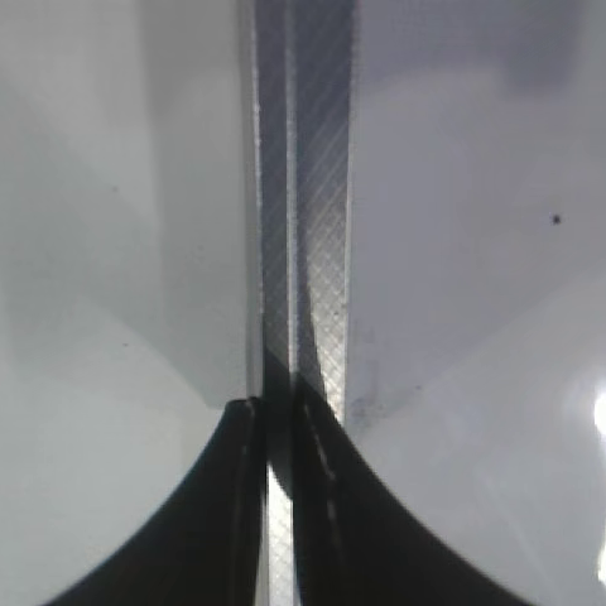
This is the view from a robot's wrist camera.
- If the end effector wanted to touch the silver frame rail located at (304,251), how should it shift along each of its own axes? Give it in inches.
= right: 0.2, then up: 1.7, then forward: 0.1
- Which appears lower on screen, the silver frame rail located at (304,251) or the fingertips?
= the fingertips
